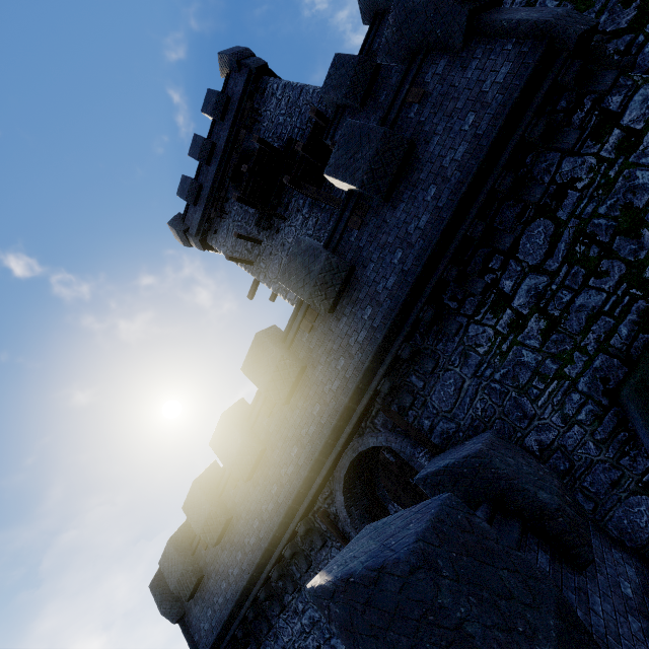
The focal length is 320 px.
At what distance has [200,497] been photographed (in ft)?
35.8

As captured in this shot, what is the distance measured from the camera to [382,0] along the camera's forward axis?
10.4m

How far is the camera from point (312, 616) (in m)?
9.30

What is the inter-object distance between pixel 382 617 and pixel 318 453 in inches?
236

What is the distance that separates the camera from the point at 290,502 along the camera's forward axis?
9.16 meters

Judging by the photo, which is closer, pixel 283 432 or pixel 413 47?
pixel 413 47

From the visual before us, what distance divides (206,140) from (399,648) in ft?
74.0

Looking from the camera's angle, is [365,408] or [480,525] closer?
[480,525]

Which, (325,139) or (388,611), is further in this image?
(325,139)

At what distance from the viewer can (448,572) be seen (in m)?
2.70

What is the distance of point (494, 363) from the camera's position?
6.71 meters

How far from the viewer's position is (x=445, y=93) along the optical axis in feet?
22.7

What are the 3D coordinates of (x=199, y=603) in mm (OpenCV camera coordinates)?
(-4511, 10062, 11688)

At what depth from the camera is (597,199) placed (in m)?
5.80

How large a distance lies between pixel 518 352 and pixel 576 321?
1091mm

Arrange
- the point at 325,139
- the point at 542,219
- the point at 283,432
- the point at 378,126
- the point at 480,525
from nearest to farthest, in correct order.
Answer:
the point at 480,525 → the point at 542,219 → the point at 378,126 → the point at 283,432 → the point at 325,139

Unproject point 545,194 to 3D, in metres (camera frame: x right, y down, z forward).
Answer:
(4.19, -2.48, 6.16)

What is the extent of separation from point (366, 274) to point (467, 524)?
5682mm

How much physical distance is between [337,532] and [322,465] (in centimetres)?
180

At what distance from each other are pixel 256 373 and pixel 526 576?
7530mm

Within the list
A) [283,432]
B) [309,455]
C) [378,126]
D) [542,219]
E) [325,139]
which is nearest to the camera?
[542,219]

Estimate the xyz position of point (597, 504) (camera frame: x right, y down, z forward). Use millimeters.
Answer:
(4813, 3170, 5715)

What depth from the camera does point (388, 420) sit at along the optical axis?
8.05 meters
